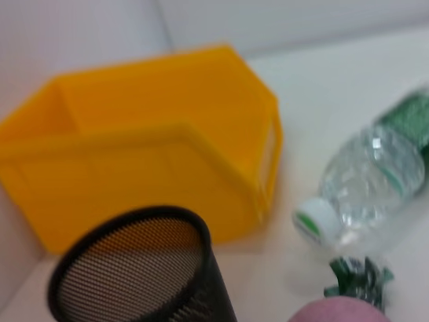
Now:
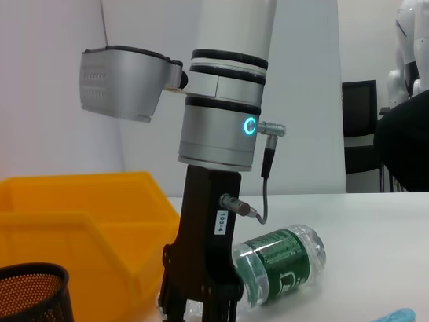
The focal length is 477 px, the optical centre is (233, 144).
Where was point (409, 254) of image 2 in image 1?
out of view
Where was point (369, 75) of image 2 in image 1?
out of view
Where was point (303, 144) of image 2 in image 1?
out of view
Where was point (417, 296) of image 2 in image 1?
out of view
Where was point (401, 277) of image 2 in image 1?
out of view
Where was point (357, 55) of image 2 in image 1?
out of view
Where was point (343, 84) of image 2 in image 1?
out of view
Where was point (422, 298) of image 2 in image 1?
out of view
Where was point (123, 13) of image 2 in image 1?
out of view
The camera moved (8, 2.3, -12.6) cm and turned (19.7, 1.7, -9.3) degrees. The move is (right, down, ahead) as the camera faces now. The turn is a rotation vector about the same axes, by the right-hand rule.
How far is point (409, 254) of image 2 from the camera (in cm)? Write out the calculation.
Same point in image 1: out of view, so can't triangulate
Depth ≈ 54.9 cm
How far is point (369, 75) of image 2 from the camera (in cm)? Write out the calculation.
Same point in image 1: out of view, so can't triangulate
Depth ≈ 271.2 cm
